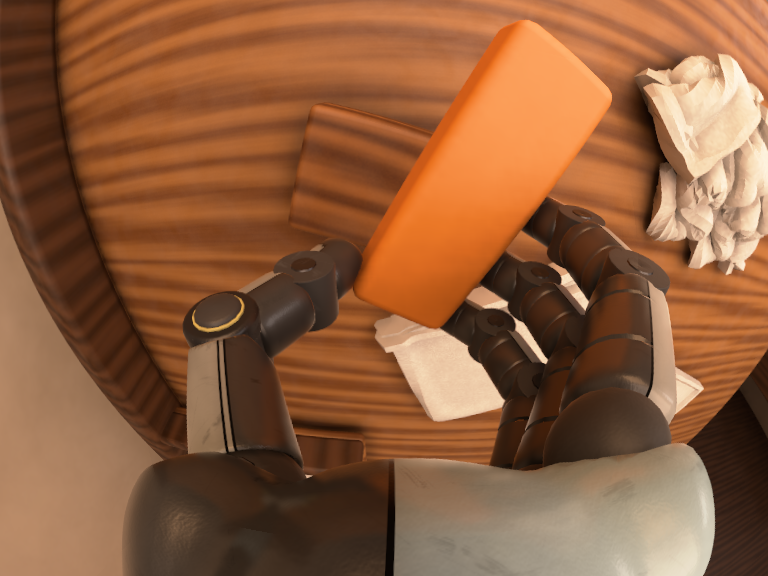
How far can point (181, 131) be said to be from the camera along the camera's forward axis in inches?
11.81

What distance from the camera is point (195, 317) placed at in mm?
95

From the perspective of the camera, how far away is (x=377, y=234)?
14.4 centimetres

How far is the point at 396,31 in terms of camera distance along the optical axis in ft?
0.799

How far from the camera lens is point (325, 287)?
12.6 centimetres

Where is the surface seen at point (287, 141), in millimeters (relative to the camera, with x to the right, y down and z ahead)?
(-103, -157, 312)

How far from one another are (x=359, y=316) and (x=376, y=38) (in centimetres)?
34.4

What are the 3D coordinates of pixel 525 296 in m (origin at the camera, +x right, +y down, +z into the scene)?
(0.059, 0.004, 0.127)

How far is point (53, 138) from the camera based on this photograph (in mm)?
250

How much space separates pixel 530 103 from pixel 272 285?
0.379 feet

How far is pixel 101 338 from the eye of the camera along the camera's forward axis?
0.393m

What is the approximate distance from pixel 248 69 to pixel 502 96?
0.298 meters

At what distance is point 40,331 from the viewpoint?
517 millimetres

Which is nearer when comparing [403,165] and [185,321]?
[185,321]

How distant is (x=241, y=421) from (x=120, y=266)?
0.538 meters

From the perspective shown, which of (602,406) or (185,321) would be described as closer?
(602,406)

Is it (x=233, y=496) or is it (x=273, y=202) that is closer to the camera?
(x=233, y=496)

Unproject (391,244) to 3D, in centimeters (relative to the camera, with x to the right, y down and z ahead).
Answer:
(0.3, -1.8, 13.0)

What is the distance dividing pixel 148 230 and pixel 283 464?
18.17 inches

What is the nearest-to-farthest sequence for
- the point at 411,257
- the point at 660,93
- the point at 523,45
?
the point at 523,45 → the point at 411,257 → the point at 660,93

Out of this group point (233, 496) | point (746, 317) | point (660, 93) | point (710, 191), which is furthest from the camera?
point (746, 317)

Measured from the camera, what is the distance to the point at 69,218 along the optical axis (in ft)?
1.029

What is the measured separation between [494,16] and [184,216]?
432 millimetres
